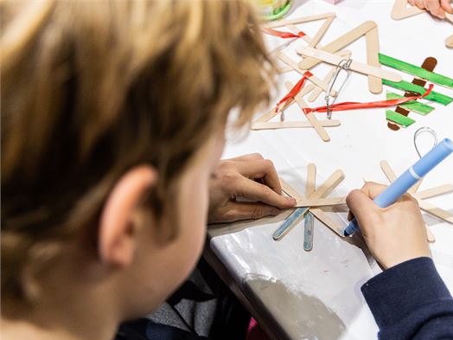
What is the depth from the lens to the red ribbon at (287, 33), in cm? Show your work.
Edges: (263, 31), (305, 36)
Physical size across the line of sight ≈ 8.2 cm
Apparent size = √((305 - 263)² + (36 - 31)²) = 42 px
Focal length ≈ 450 px
Depth = focal length × physical size / apparent size = 450 × 8.2 / 42 = 87.9 cm
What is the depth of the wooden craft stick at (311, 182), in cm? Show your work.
Edges: (311, 163), (310, 196)
Physical size across the line of sight ≈ 5.2 cm
Apparent size = √((311 - 310)² + (196 - 163)²) = 33 px
Depth = focal length × physical size / apparent size = 450 × 5.2 / 33 = 70.9 cm
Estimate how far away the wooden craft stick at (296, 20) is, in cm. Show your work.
Edges: (265, 26), (335, 14)
Physical size across the line of sight ≈ 14.2 cm
Apparent size = √((335 - 265)² + (26 - 14)²) = 71 px
Depth = focal length × physical size / apparent size = 450 × 14.2 / 71 = 90.0 cm
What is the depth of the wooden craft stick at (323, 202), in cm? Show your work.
Edges: (296, 203), (345, 201)
Physical size across the line of sight ≈ 7.4 cm
Apparent size = √((345 - 296)² + (203 - 201)²) = 49 px
Depth = focal length × physical size / apparent size = 450 × 7.4 / 49 = 68.0 cm
